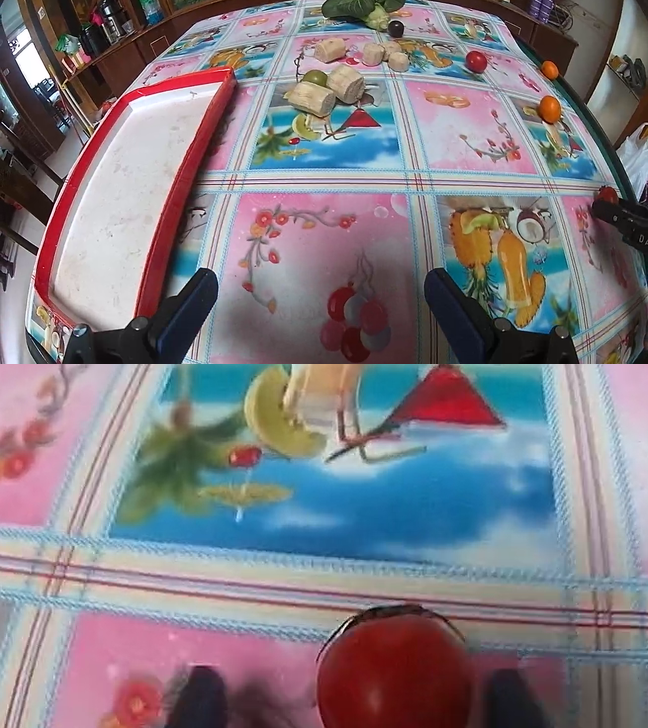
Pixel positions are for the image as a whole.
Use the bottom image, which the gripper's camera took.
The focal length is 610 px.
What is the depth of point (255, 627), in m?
0.143
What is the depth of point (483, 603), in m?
0.143
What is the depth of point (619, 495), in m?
0.157
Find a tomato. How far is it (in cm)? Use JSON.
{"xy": [393, 703], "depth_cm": 10.6}
